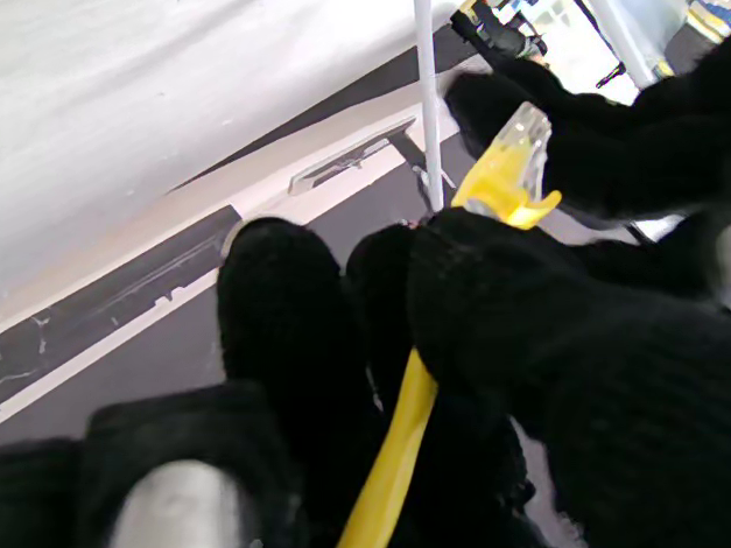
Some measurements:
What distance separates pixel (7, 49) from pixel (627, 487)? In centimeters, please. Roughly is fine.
I get 27 centimeters.

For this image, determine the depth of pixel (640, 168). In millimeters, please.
I'd estimate 166 millimeters.

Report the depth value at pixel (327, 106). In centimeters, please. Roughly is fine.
Close to 79 centimeters.

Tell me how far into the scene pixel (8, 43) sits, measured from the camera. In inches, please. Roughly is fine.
10 inches.

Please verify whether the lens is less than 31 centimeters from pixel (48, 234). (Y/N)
N

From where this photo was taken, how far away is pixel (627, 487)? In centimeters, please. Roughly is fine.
It's roughly 6 centimeters from the lens.

